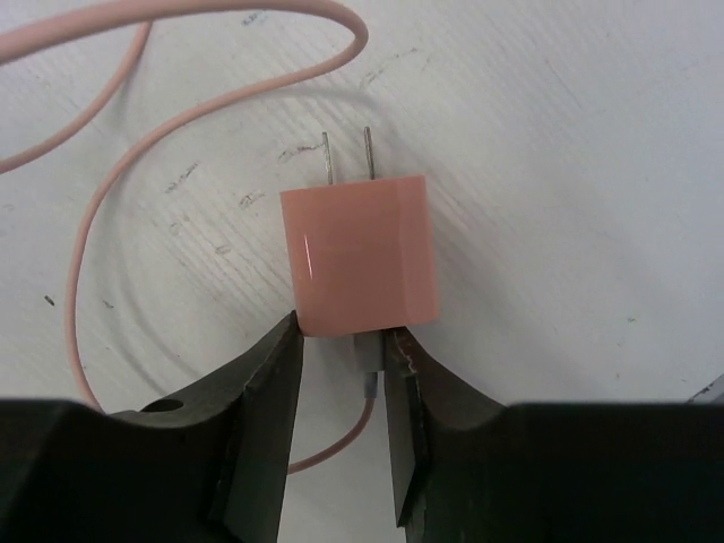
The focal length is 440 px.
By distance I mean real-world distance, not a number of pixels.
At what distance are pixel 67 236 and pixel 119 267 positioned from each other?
0.021 m

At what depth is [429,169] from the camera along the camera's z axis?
15.2 centimetres

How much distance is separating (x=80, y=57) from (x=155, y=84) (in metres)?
0.026

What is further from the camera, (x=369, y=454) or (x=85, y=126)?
(x=369, y=454)

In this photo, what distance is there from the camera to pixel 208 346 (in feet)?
0.546

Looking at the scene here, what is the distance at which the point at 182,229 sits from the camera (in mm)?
158

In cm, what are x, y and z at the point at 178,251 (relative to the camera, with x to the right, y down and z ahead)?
(-6.6, -1.0, 15.9)

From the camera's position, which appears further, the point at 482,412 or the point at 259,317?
the point at 259,317

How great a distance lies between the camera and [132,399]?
171mm

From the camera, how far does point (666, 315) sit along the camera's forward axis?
162mm

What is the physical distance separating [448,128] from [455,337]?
7.5 centimetres

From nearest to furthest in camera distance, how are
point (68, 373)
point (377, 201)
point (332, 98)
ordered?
1. point (377, 201)
2. point (332, 98)
3. point (68, 373)

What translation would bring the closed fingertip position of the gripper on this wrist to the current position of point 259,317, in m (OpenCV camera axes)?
(-0.032, -0.002, 0.015)

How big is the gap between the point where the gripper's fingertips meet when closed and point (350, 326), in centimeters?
2.4

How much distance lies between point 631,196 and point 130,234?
0.178 metres

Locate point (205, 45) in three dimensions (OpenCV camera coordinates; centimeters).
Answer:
(-5.2, -7.7, 14.5)

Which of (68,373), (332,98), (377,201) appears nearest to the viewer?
(377,201)

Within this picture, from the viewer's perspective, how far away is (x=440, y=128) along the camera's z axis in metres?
0.150

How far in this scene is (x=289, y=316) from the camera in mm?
142

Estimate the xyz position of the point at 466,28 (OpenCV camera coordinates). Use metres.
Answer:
(0.034, -0.081, 0.143)

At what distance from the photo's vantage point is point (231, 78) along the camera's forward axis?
147 mm

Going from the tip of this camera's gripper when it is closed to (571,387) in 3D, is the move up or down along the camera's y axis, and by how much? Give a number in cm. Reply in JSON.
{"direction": "down", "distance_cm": 2.5}

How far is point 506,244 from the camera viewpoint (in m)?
0.158

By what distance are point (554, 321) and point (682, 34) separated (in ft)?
0.338

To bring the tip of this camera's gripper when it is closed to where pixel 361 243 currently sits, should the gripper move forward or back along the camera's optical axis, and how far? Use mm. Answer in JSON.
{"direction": "back", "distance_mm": 27}

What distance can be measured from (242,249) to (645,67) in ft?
0.491

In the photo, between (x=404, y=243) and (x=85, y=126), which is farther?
(x=85, y=126)
